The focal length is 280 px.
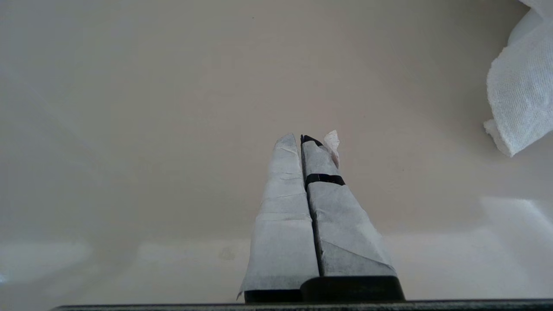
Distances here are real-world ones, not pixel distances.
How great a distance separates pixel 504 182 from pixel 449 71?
9.1 cm

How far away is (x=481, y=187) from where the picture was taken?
18.7cm

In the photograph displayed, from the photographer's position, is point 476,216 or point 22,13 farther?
point 22,13

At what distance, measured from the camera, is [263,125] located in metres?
0.202

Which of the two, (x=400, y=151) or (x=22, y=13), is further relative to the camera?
(x=22, y=13)

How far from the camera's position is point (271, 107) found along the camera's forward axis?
205mm

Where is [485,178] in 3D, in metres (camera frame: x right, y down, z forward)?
(0.142, 0.015, 0.189)

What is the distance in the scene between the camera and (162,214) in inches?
7.21

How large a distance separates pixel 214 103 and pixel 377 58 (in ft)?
0.439

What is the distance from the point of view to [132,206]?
18.5cm

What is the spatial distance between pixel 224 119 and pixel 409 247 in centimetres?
15.3

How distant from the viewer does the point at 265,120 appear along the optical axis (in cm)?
20.2

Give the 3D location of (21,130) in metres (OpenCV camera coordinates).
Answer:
(-0.189, -0.019, 0.204)

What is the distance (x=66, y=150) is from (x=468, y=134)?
289 mm

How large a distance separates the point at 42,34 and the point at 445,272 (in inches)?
14.19

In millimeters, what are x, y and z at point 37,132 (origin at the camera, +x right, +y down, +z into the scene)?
(-176, -17, 202)

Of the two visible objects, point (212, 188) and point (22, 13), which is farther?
point (22, 13)

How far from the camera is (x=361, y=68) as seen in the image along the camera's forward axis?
0.219m

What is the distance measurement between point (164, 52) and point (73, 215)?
139mm

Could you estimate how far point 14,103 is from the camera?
0.697ft

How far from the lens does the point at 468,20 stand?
233 mm
